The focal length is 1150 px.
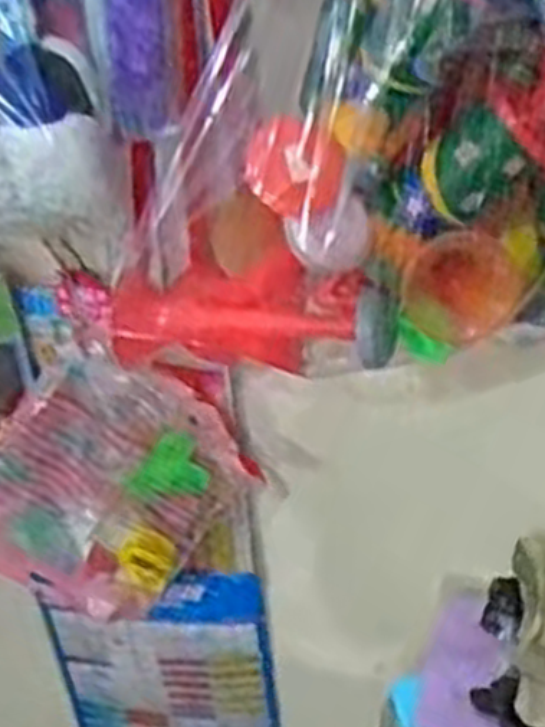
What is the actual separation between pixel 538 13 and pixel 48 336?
20.34 inches

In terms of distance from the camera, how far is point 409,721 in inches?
39.22

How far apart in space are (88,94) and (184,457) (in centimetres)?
36.9

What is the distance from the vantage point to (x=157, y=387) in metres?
0.985

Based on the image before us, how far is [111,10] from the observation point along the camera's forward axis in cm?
72.0

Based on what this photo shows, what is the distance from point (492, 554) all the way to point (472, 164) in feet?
1.649

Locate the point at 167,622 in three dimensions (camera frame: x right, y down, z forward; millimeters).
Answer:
(-111, 273, 1192)

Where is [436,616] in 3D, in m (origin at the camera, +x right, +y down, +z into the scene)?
(0.163, 0.252, 1.113)

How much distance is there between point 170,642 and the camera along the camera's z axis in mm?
1213

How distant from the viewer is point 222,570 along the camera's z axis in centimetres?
112.2

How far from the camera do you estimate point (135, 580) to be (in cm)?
104.4

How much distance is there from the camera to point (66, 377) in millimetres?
992

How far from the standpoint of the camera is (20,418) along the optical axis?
3.296ft

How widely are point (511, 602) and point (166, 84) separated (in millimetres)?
533

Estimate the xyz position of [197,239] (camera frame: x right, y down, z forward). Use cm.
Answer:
(-5.4, -8.8, 85.8)

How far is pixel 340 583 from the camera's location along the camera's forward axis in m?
1.150

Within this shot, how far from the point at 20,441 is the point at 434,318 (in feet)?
1.412

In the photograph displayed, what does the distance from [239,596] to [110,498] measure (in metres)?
0.222
